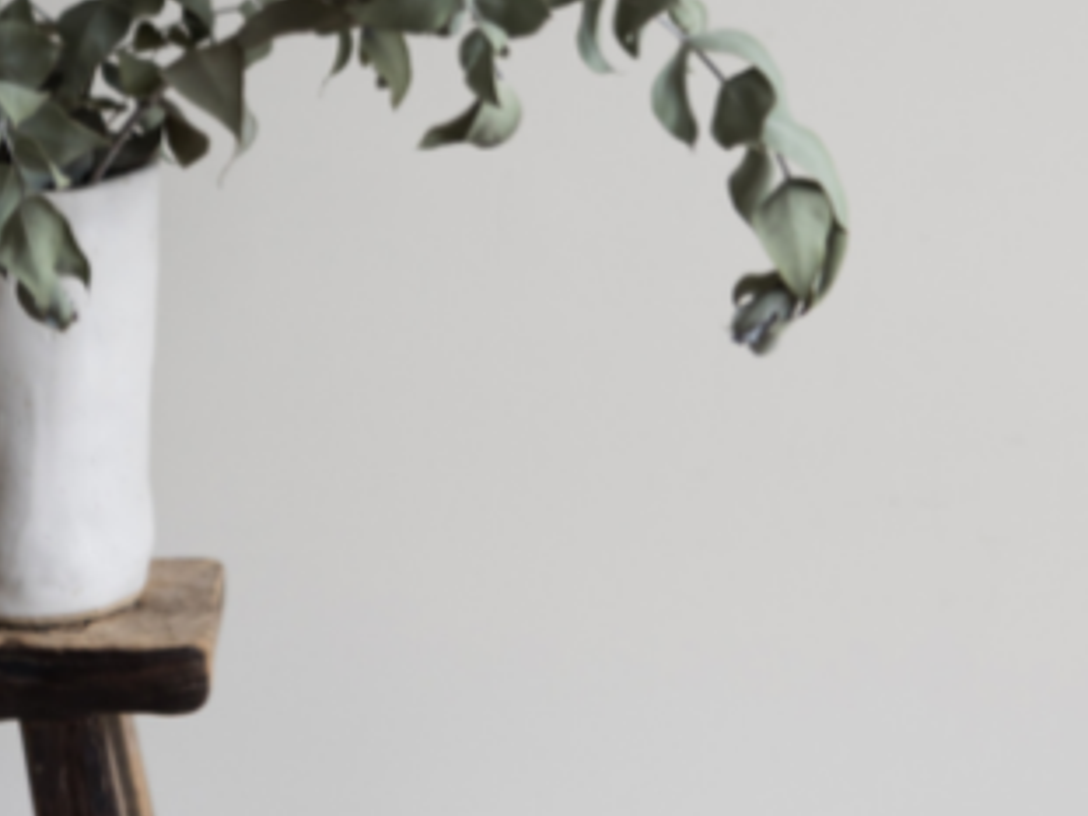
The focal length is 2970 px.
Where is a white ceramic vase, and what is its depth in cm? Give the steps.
Pixel: (47, 425)
Endpoints: (19, 625), (75, 190)
Apparent size = √((75 − 19)² + (625 − 190)²) = 439 px
Real size ≈ 19.1 cm
Distance from the camera = focal length × real size ÷ apparent size = 2970 × 19.1 ÷ 439 = 129.2 cm
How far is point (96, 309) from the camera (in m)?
1.285
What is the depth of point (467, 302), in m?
1.552
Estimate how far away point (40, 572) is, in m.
1.295
